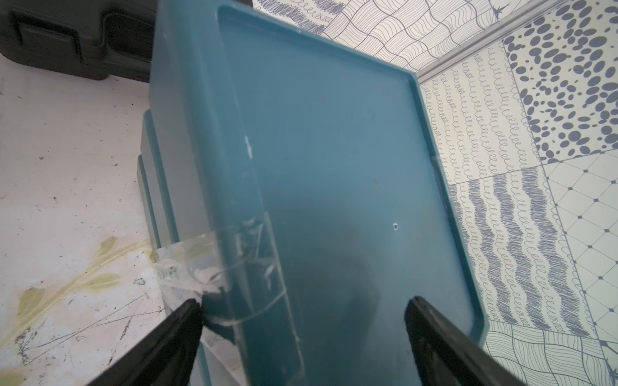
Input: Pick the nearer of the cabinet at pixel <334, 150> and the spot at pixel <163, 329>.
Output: spot at pixel <163, 329>
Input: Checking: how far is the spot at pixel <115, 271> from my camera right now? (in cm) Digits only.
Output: 21
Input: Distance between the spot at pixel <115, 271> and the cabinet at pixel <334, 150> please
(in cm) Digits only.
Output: 24
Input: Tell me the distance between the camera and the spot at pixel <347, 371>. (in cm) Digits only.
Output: 8
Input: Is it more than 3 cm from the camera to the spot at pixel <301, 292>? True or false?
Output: True.
